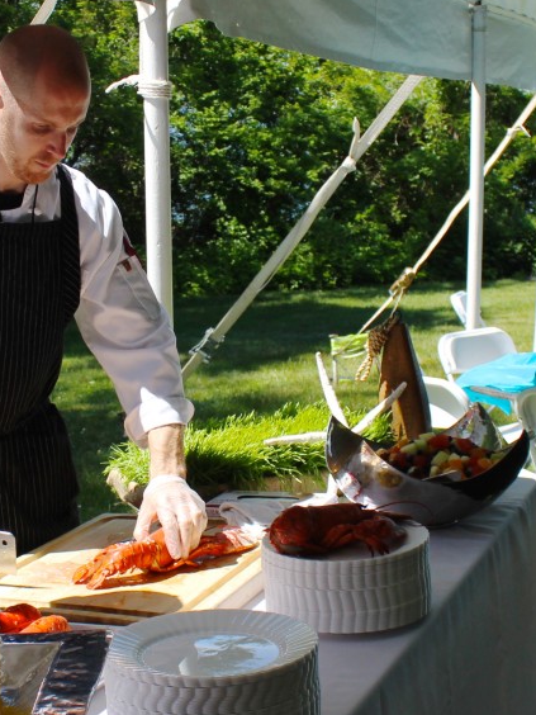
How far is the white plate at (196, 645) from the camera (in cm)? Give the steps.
Edges: (108, 649), (317, 637)
True span ≈ 23.1 cm
Span in pixels = √((317 − 108)² + (649 − 637)²) = 209 px
Focal length ≈ 1110 px
Depth = focal length × true span / span in pixels = 1110 × 23.1 / 209 = 122.7 cm
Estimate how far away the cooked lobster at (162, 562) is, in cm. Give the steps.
Edges: (75, 571), (261, 532)
True span ≈ 31.5 cm
Span in pixels = √((261 − 75)² + (571 − 532)²) = 190 px
Depth = focal length × true span / span in pixels = 1110 × 31.5 / 190 = 184.0 cm
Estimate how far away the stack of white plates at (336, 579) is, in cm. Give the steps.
Edges: (264, 590), (430, 575)
True span ≈ 22.7 cm
Span in pixels = √((430 − 264)² + (590 − 575)²) = 167 px
Depth = focal length × true span / span in pixels = 1110 × 22.7 / 167 = 150.9 cm
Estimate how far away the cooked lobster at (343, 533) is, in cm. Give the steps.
Edges: (265, 532), (401, 527)
True span ≈ 19.4 cm
Span in pixels = √((401 − 265)² + (532 − 527)²) = 136 px
Depth = focal length × true span / span in pixels = 1110 × 19.4 / 136 = 158.3 cm
